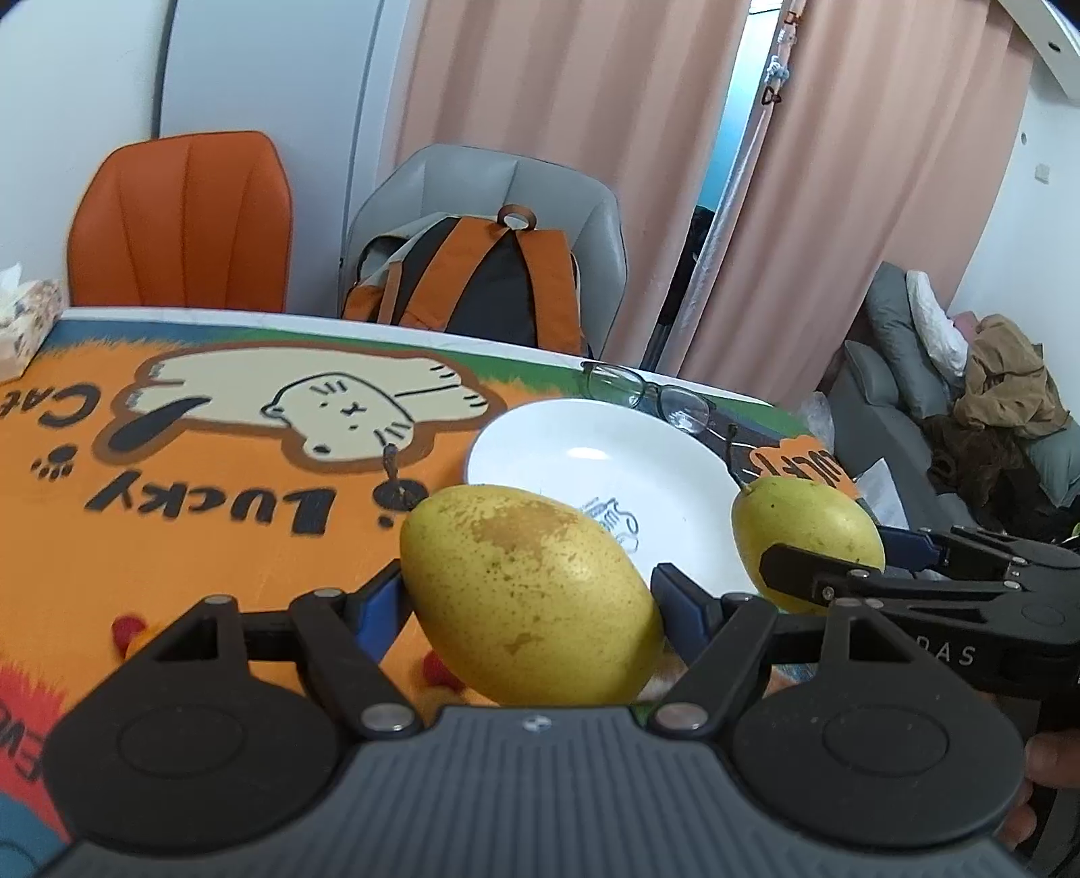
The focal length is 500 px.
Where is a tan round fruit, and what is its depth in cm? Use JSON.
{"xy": [530, 602], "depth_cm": 11.0}
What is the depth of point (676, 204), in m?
1.43
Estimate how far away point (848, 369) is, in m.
1.80
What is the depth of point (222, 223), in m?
0.77
